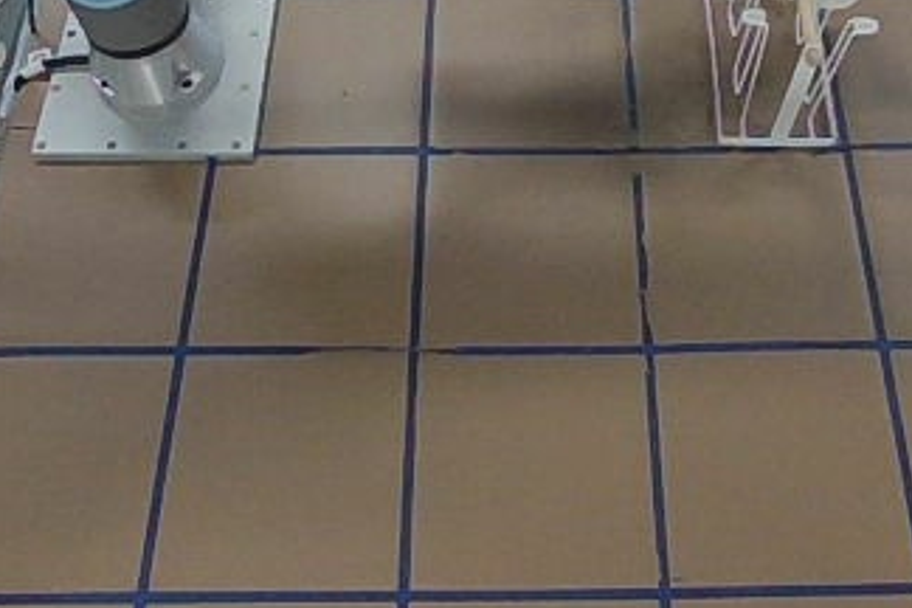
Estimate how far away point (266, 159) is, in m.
1.18
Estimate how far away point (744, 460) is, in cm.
100.3
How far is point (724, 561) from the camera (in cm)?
95.5
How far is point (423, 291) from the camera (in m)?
1.09
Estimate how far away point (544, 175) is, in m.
1.17
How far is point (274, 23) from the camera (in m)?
1.26
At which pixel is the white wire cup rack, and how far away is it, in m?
(775, 60), 1.230 m
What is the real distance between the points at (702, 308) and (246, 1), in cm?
66.2
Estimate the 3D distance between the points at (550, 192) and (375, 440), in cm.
32.9
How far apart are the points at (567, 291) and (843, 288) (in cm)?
28.9
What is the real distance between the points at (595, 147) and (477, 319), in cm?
24.7
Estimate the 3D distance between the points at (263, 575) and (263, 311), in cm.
26.6
